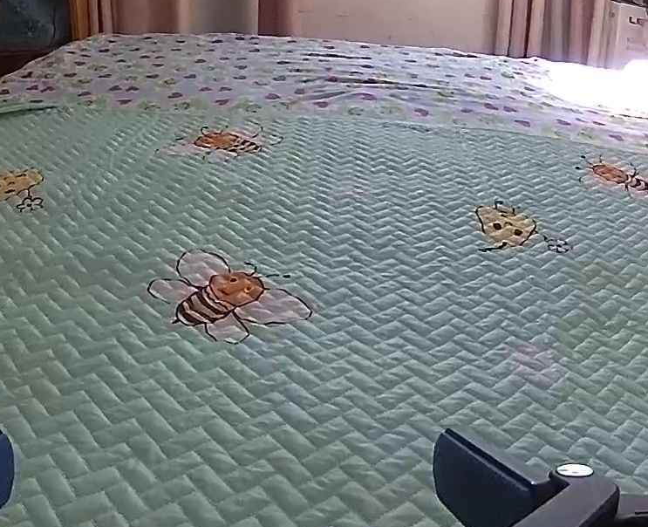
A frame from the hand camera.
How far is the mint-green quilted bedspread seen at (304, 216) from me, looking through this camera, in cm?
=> 68.9 centimetres
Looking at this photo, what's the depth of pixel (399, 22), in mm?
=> 2536 millimetres
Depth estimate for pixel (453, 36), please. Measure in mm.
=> 2555 millimetres
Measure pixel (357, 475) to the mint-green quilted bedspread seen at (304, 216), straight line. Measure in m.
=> 0.363 metres
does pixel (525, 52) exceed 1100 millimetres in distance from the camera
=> yes
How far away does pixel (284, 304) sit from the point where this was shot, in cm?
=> 53.4 centimetres
